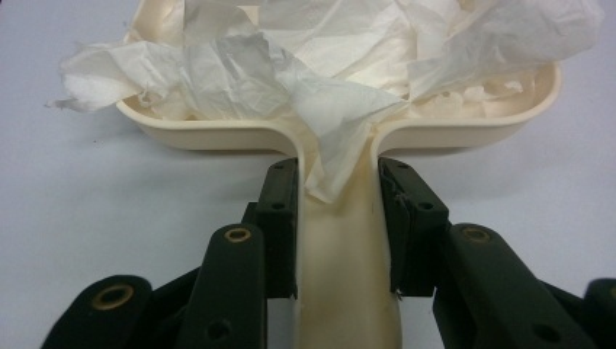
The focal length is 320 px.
Please tell me whether pixel (279,282) or pixel (300,153) is farther from the camera.

I think pixel (300,153).

How far does pixel (35,311) lie from the point of view of this shot?

0.116 m or so.

What's the camera depth reading for pixel (32,245)?

0.127 m, roughly.

